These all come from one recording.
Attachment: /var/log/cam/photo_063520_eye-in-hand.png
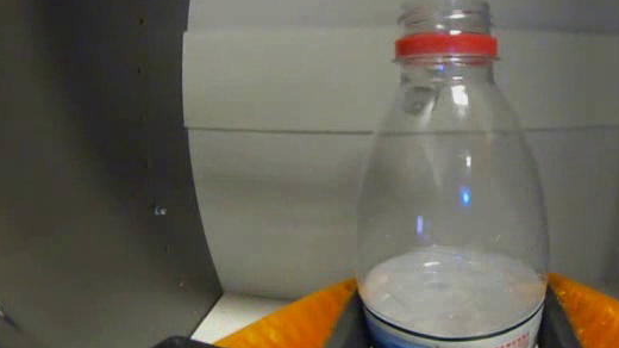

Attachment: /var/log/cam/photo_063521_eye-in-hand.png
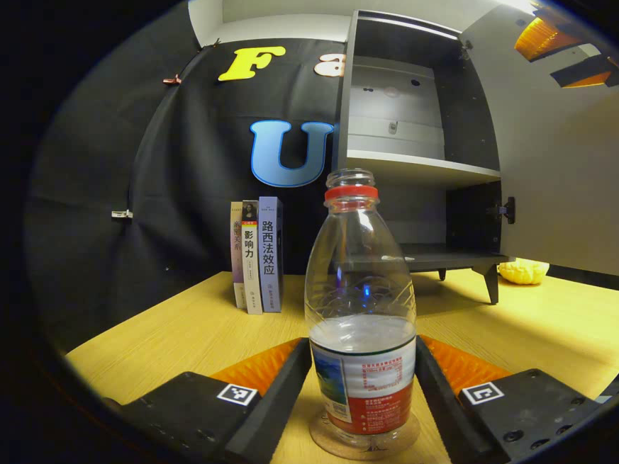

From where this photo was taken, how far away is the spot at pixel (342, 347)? Approximately 10.1 cm.
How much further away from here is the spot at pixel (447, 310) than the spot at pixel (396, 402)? By about 30.8 cm.
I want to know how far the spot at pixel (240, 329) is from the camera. Maybe 37.3 cm.
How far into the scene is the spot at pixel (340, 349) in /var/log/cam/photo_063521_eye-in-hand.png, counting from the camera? Looks like 10.1 cm.
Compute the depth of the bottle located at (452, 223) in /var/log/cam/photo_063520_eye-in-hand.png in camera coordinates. Looks like 10.0 cm.
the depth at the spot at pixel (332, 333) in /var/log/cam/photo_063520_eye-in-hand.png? Depth: 12.0 cm.
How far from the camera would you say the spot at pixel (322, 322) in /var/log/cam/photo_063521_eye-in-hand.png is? 11.4 cm, roughly.
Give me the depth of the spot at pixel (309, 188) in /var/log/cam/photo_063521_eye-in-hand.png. Close to 79.3 cm.
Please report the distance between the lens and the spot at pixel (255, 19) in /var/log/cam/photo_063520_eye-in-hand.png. 23.6 cm, roughly.
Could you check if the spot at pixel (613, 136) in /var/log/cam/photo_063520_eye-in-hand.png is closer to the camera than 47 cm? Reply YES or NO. YES
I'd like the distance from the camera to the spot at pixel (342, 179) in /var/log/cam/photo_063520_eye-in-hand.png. Roughly 25.2 cm from the viewpoint.
